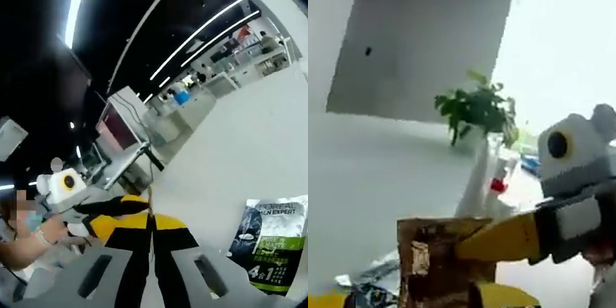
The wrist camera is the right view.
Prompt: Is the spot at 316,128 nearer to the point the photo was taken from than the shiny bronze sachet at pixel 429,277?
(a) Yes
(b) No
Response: b

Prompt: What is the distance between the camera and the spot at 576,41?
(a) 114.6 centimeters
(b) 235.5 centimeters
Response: b

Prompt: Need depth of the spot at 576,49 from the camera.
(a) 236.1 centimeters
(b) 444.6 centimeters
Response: a

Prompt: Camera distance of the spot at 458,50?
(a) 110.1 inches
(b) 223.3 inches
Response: a

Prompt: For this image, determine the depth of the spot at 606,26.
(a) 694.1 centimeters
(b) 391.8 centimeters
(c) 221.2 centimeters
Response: c

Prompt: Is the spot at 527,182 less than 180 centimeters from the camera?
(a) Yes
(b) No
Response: a

